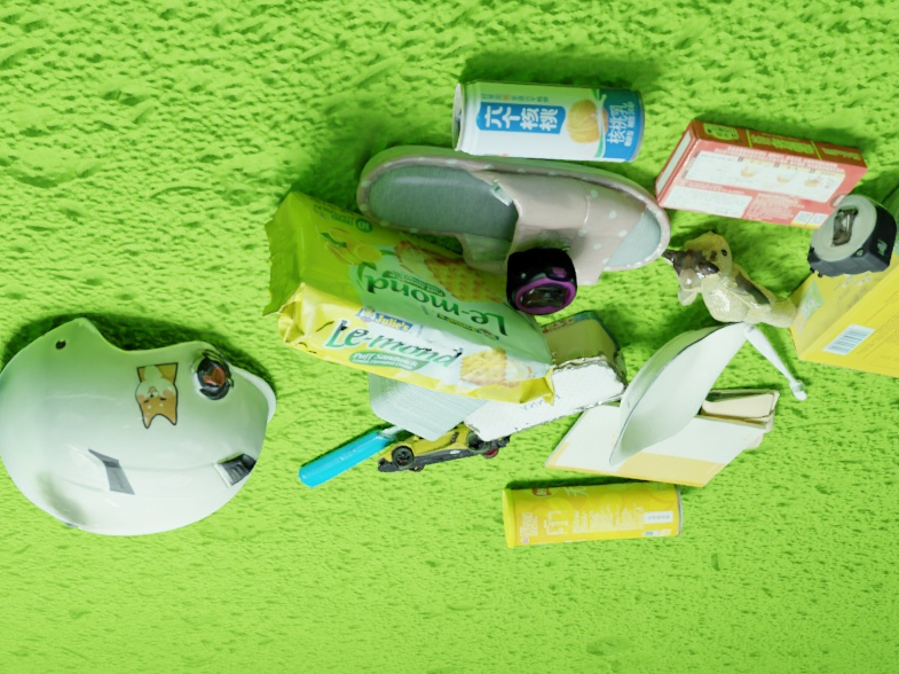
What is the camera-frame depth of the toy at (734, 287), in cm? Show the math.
Opposite edges: (689, 240), (783, 328)
True span across the line of sight: about 11.6 cm
Apparent span = sqrt((783 - 689)^2 + (328 - 240)^2) = 129 px
Focal length: about 1050 px
Distance = focal length * true span / apparent span = 1050 * 11.6 / 129 = 94.4 cm
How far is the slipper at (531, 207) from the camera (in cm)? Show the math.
Opposite edges: (355, 193), (669, 239)
True span across the line of sight: about 25.9 cm
Apparent span = sqrt((669 - 355)^2 + (239 - 193)^2) = 317 px
Distance = focal length * true span / apparent span = 1050 * 25.9 / 317 = 85.8 cm
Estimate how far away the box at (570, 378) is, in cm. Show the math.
Opposite edges: (464, 420), (622, 361)
True span across the line of sight: about 16.8 cm
Apparent span = sqrt((622 - 464)^2 + (420 - 361)^2) = 169 px
Distance = focal length * true span / apparent span = 1050 * 16.8 / 169 = 104.4 cm
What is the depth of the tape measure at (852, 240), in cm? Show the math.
Opposite edges: (812, 235), (896, 235)
True span across the line of sight: about 7.1 cm
Apparent span = 896 - 812 = 84 px
Distance = focal length * true span / apparent span = 1050 * 7.1 / 84 = 88.8 cm
